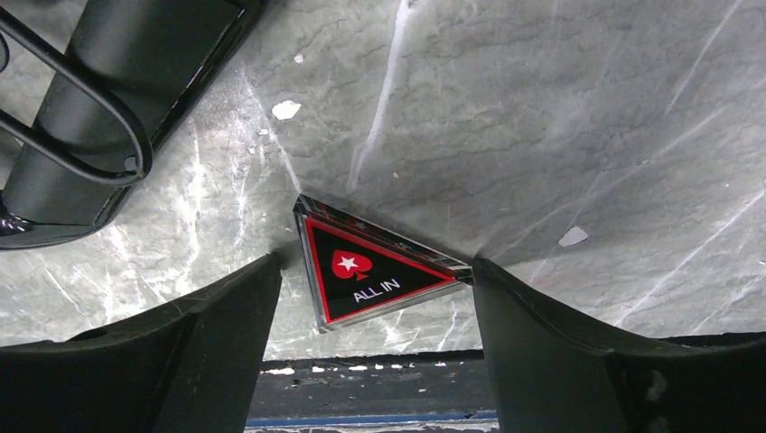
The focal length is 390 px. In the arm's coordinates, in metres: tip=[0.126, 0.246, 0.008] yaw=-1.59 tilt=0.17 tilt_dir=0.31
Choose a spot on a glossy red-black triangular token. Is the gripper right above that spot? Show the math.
Glossy red-black triangular token: pixel (368, 279)
Where the gripper would land: (375, 263)
Error right in the picture: about -0.003 m
Error up in the picture: about -0.003 m
Picture right, in the arm's axes = (cos(yaw), sin(yaw)) = (cos(-1.59), sin(-1.59)) = (-0.019, -1.000)
Picture up, in the arm's axes = (-sin(yaw), cos(yaw)) = (1.000, -0.019)
Move = error right * picture right + error up * picture up = -0.003 * (-0.019, -1.000) + (-0.003) * (1.000, -0.019) = (-0.003, 0.003) m
New position = tip + move = (0.126, 0.246) + (-0.003, 0.003) = (0.123, 0.249) m
Length of the move = sqrt((-0.003)^2 + 0.003^2) = 0.004 m
Lined up (within 0.02 m)? 0.004 < 0.02, so yes
